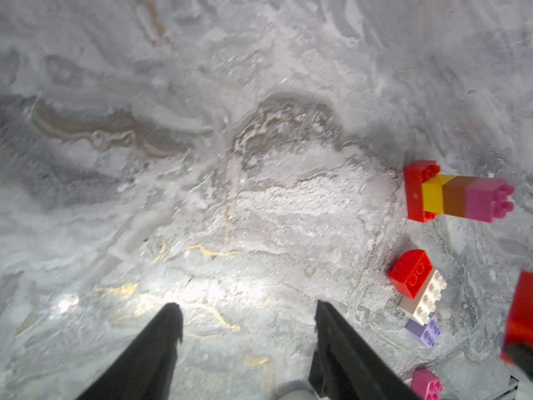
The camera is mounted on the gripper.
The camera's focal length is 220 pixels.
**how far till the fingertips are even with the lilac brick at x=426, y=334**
0.12 m

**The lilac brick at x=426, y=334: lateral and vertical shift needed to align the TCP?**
0.23 m right; 0.20 m down

